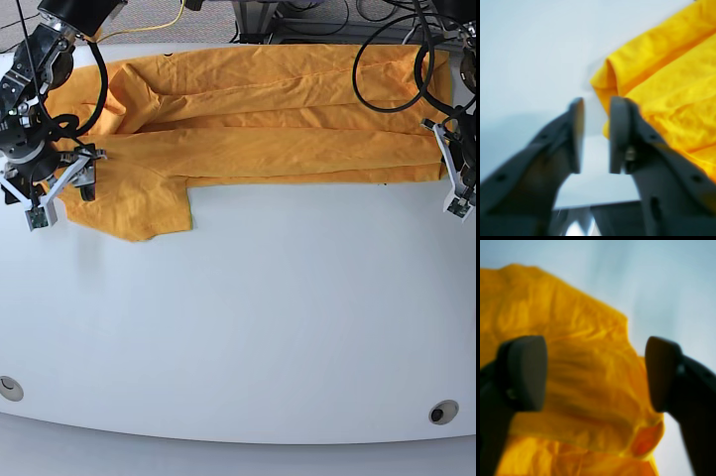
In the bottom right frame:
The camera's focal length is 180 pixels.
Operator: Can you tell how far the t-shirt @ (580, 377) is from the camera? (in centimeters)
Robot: Roughly 19.1 centimeters.
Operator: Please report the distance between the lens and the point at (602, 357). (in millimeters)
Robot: Roughly 193 millimeters.
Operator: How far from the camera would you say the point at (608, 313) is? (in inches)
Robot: Roughly 8.1 inches.
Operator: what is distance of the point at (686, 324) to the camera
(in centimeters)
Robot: Roughly 22.6 centimeters.
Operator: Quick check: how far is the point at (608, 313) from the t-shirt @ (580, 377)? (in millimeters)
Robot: Roughly 79 millimeters.
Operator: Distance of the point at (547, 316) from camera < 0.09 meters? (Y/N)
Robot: N.
